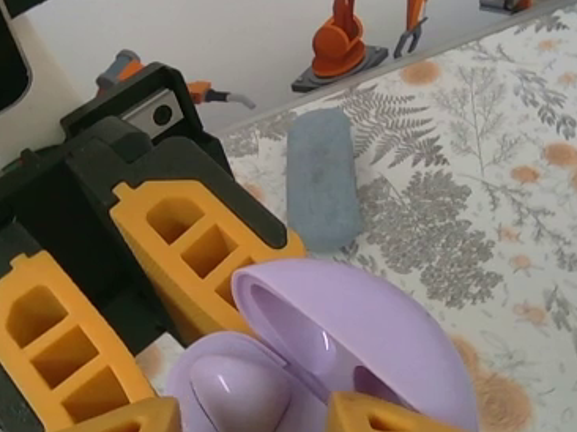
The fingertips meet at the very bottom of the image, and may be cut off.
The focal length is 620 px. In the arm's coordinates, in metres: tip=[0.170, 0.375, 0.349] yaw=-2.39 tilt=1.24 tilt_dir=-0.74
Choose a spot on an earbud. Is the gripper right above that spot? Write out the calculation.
Earbud: pixel (237, 399)
Going straight down, the gripper lands at: (254, 426)
Error right in the image ≈ -0.002 m
Error up in the image ≈ 0.003 m
Image right, in the arm's axes = (cos(yaw), sin(yaw)) = (cos(-2.39), sin(-2.39)) = (-0.731, -0.683)
Image up, in the arm's axes = (-sin(yaw), cos(yaw)) = (0.683, -0.731)
Move = error right · image right + error up · image up = -0.002 · (-0.731, -0.683) + 0.003 · (0.683, -0.731) = (0.004, -0.001) m
Target = tip + move = (0.170, 0.375) + (0.004, -0.001) = (0.174, 0.374) m
Length of the move = √(0.004² + (-0.001)²) = 0.004 m
Lined up (within 0.02 m)? 0.004 < 0.02, so yes
